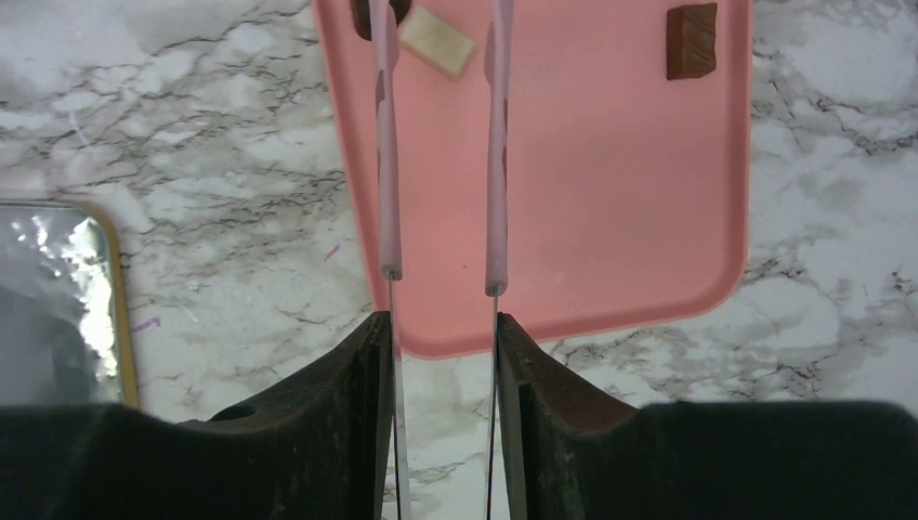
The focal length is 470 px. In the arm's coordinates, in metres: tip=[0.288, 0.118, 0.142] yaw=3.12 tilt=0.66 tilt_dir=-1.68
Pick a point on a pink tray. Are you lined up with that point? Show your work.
Pink tray: pixel (629, 151)
Going straight down, the gripper lands at: (439, 248)
Gap right in the image ≈ 0.108 m
Gap up in the image ≈ 0.053 m
Image right, in the arm's axes = (cos(yaw), sin(yaw)) = (cos(3.12), sin(3.12)) = (-1.000, 0.022)
Image up, in the arm's axes = (-sin(yaw), cos(yaw)) = (-0.022, -1.000)
Move = gap right · image right + gap up · image up = 0.108 · (-1.000, 0.022) + 0.053 · (-0.022, -1.000) = (-0.109, -0.051) m
Goal = tip + move = (0.288, 0.118) + (-0.109, -0.051) = (0.179, 0.067) m
Length of the move = √((-0.109)² + (-0.051)²) = 0.120 m
Lined up (within 0.02 m)? 0.120 ≥ 0.02, so no
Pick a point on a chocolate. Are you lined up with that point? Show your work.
Chocolate: pixel (696, 62)
Going straight down, the gripper lands at: (439, 248)
Gap right in the image ≈ 0.135 m
Gap up in the image ≈ 0.098 m
Image right, in the arm's axes = (cos(yaw), sin(yaw)) = (cos(3.12), sin(3.12)) = (-1.000, 0.022)
Image up, in the arm's axes = (-sin(yaw), cos(yaw)) = (-0.022, -1.000)
Move = gap right · image right + gap up · image up = 0.135 · (-1.000, 0.022) + 0.098 · (-0.022, -1.000) = (-0.137, -0.095) m
Goal = tip + move = (0.288, 0.118) + (-0.137, -0.095) = (0.151, 0.023) m
Length of the move = √((-0.137)² + (-0.095)²) = 0.167 m
Lined up (within 0.02 m)? 0.167 ≥ 0.02, so no
